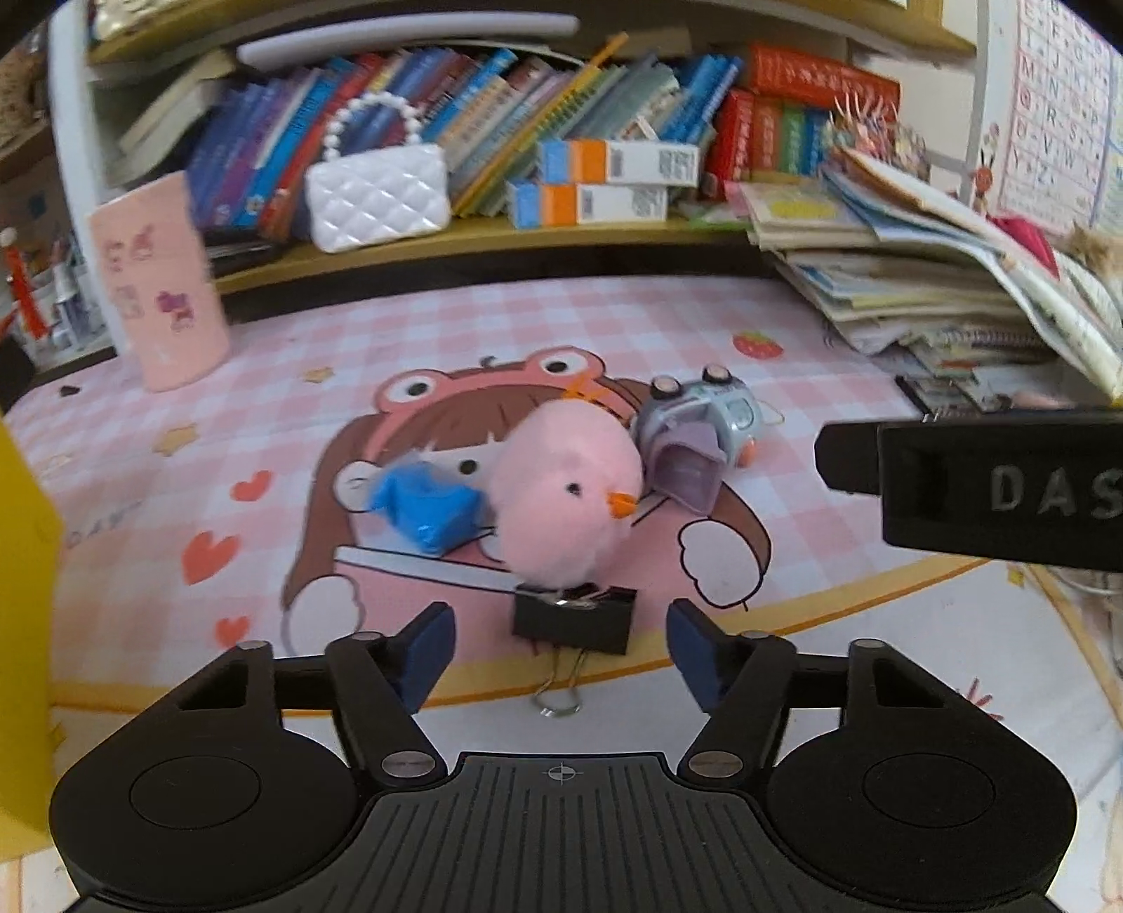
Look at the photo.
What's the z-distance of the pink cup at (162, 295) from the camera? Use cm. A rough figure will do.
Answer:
The pink cup at (162, 295) sits about 28cm away.
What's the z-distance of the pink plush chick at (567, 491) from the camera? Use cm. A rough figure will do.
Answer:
The pink plush chick at (567, 491) sits about 17cm away.
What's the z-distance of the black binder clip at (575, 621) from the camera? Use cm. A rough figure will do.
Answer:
The black binder clip at (575, 621) sits about 17cm away.
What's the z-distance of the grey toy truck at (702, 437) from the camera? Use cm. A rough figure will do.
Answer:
The grey toy truck at (702, 437) sits about 21cm away.
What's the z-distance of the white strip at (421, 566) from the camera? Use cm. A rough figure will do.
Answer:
The white strip at (421, 566) sits about 21cm away.
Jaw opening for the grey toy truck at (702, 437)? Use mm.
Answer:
About 50mm, judging by the image.
